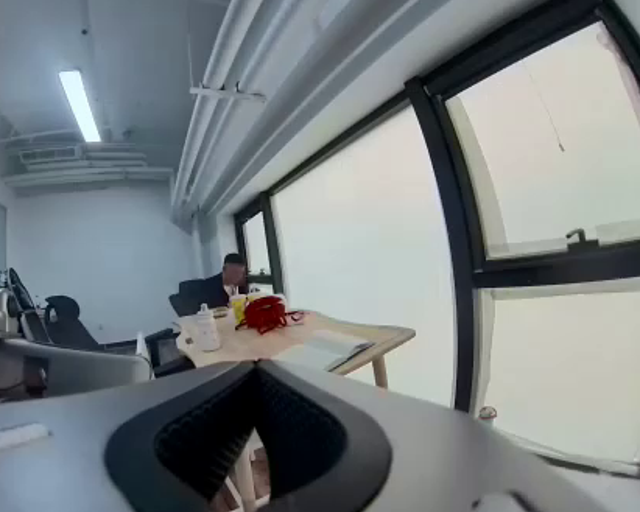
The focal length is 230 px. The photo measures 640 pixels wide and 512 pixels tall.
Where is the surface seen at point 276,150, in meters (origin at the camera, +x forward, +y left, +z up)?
(1.476, 0.271, 0.716)

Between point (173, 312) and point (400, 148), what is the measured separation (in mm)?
3690

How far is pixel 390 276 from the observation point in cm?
136.6

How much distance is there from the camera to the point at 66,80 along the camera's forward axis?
87.2 cm

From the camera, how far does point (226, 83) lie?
1031 millimetres

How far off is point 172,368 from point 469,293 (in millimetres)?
1285

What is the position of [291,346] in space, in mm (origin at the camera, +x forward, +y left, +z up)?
(872, 97, -347)

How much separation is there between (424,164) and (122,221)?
3.942m

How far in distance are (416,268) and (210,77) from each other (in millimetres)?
1404

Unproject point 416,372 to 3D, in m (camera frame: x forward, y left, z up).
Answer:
(1.256, -0.555, -0.638)

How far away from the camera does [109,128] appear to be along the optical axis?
2.059 metres

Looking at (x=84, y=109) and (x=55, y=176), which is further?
(x=55, y=176)

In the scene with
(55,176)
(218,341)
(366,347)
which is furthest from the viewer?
(55,176)

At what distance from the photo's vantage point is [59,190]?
2134 millimetres

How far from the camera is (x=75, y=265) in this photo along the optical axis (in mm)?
2285

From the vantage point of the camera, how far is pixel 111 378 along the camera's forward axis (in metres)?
0.097

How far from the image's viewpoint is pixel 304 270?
2.038 m

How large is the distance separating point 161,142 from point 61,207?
1.950m

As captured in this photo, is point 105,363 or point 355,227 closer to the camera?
point 105,363

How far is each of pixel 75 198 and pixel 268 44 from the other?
3848 millimetres

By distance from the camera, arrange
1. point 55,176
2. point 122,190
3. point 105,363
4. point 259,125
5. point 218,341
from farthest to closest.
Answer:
point 122,190
point 55,176
point 259,125
point 218,341
point 105,363

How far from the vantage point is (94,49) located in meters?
1.017

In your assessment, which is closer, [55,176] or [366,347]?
[366,347]
